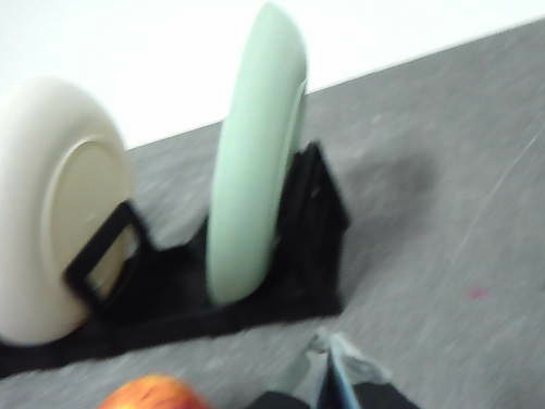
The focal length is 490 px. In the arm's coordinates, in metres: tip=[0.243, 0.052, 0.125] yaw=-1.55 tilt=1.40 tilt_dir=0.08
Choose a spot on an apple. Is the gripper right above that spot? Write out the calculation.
Apple: pixel (156, 405)
Spot straight below the gripper: below the picture
Gap right in the picture ≈ -0.100 m
Gap up in the picture ≈ 0.052 m
Picture right, in the arm's axes = (cos(yaw), sin(yaw)) = (cos(-1.55), sin(-1.55)) = (0.021, -1.000)
Picture up, in the arm's axes = (-sin(yaw), cos(yaw)) = (1.000, 0.021)
Move = gap right × picture right + gap up × picture up = -0.100 × (0.021, -1.000) + 0.052 × (1.000, 0.021) = (0.050, 0.101) m
Target = tip + move = (0.243, 0.052) + (0.050, 0.101) = (0.293, 0.153) m
Length of the move = √(0.050² + 0.101²) = 0.113 m
Lined up (within 0.02 m)? 0.113 ≥ 0.02, so no
